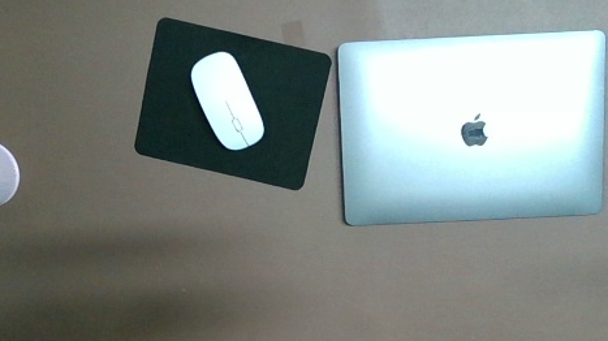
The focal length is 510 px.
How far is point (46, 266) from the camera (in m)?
0.62
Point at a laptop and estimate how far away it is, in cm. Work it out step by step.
Pixel: (462, 126)
Edge pixels: (341, 134), (603, 122)
Size in the image = √((603 − 341)² + (134 − 122)²) = 262 px
True size ≈ 30.2 cm
Distance from the camera = focal length × true size / size in the image = 510 × 30.2 / 262 = 58.8 cm
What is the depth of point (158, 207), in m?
0.61
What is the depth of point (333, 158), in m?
0.60
